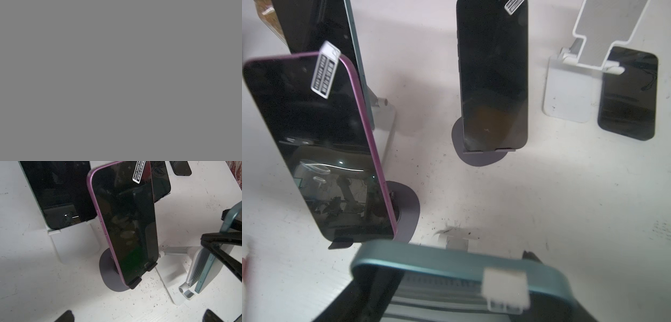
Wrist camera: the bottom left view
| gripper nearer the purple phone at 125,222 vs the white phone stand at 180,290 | purple phone |
